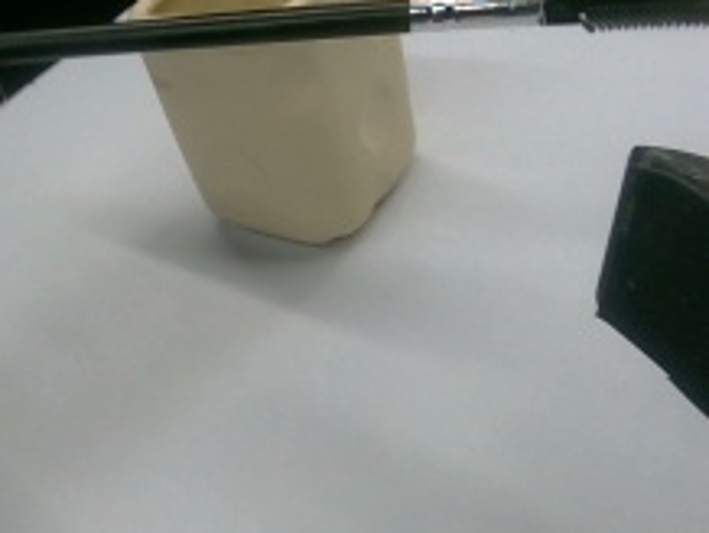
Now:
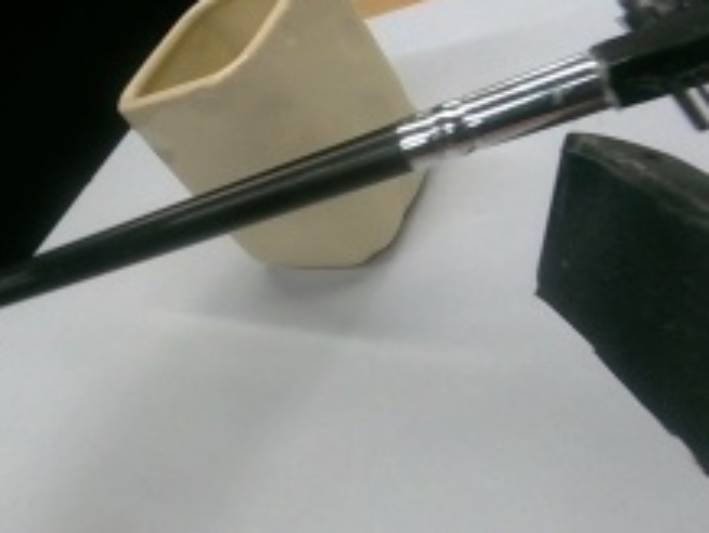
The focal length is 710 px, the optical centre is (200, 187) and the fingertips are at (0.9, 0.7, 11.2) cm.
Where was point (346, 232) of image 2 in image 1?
[321, 209]
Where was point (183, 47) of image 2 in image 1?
out of view
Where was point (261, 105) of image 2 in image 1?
[284, 62]
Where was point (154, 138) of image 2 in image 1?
[156, 64]
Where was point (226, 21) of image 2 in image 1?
out of view
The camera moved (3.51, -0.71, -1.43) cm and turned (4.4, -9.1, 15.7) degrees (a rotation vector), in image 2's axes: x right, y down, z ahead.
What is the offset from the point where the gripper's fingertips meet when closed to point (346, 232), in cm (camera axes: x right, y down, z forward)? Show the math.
Match in image 1: (321, 209)
Lens distortion: small
Corrected for the turn = (321, 209) rotated by (-4.4, 9.1, -15.7) degrees = (450, 214)
Shift in x = 450 - 346 = 104 px
Pixels from centre = 450 - 200 = 250 px
Depth = (focal length × move right - pixels from centre × move ahead) / shift = (710 × 3.51 - 250 × (-1.43)) / 104 = (2492.1 - (-357.5)) / 104 = 2849.6 / 104 = 27.4 cm
Right of the camera = (x - centre x) × depth / focal length = (346 - 200) × 27.4 / 710 = 5.6 cm
Down from the camera = (y - centre y) × depth / focal length = (232 - 187) × 27.4 / 710 = 1.7 cm
From the fingertips = (right, down, depth) - fingertips = (5.6, 1.7, 27.4) - (0.9, 0.7, 11.2) = (4.7, 1.0, 16.2) cm
Between the fingers? no
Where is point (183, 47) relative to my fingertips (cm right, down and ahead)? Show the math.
Match in image 1: out of view, so can't triangulate
Depth ≈ 31.9 cm
Right of the camera = (x - centre x) × depth / focal length = (183 - 200) × 31.9 / 710 = -0.8 cm
Down from the camera = (y - centre y) × depth / focal length = (47 - 187) × 31.9 / 710 = -6.3 cm
From the fingertips = (right, down, depth) - fingertips = (-0.8, -6.3, 31.9) - (0.9, 0.7, 11.2) = (-1.7, -7.0, 20.7) cm
Between the fingers? no
